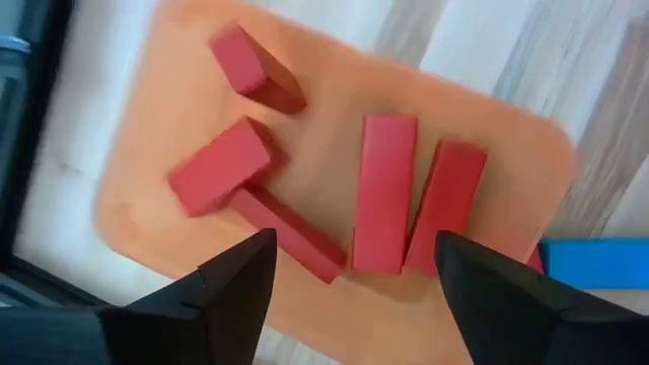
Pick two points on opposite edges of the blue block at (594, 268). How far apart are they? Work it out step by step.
Physical span ~ 2.7 cm
Opposite edges: (594, 238), (594, 289)
Apparent span = 289 - 238 = 51 px
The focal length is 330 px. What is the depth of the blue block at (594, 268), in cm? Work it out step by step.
Depth = focal length * physical span / apparent span = 330 * 2.7 / 51 = 17.5 cm
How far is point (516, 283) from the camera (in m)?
0.07
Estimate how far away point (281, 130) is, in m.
0.21
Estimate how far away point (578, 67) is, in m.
0.18
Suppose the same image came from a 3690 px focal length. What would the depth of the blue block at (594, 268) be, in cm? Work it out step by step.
Depth = focal length * physical span / apparent span = 3690 * 2.7 / 51 = 195.4 cm
